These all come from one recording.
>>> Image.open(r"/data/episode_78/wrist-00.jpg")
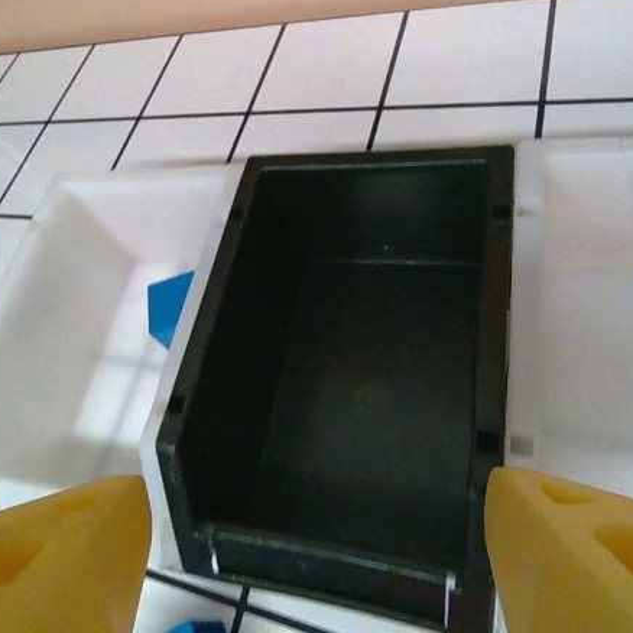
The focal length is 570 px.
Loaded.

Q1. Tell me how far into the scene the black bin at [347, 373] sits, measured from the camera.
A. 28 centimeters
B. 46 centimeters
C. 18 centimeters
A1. A.

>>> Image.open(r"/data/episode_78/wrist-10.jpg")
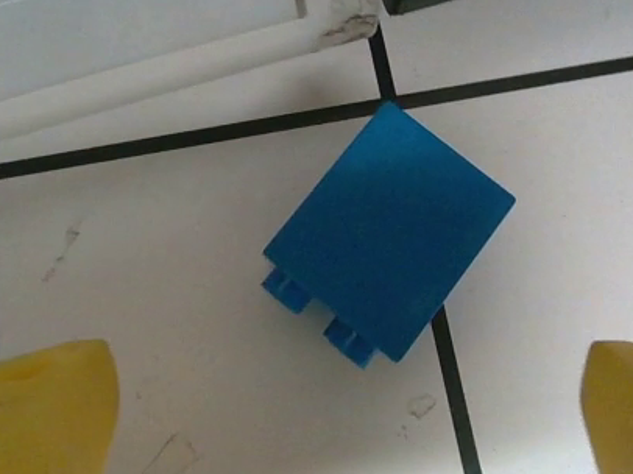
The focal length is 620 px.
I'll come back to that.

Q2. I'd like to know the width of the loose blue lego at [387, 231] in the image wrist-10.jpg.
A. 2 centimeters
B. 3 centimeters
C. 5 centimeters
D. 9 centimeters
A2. B.

